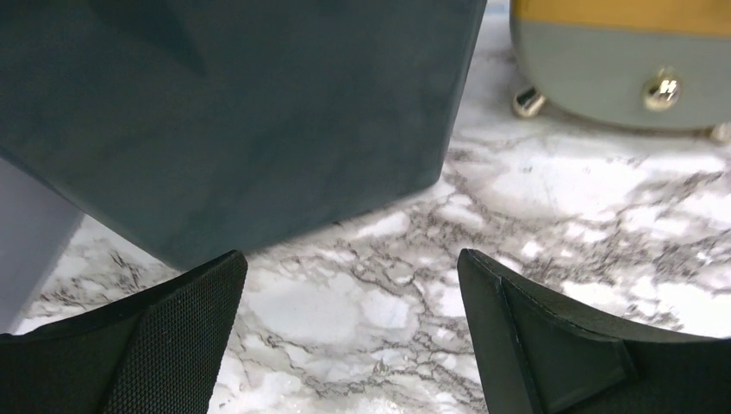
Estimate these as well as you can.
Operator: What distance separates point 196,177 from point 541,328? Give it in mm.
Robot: 169 mm
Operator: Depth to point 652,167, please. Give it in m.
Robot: 0.29 m
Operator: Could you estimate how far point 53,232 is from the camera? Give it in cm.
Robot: 30 cm
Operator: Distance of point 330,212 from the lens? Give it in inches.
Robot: 10 in
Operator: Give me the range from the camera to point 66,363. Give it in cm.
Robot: 6 cm
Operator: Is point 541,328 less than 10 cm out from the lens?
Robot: Yes
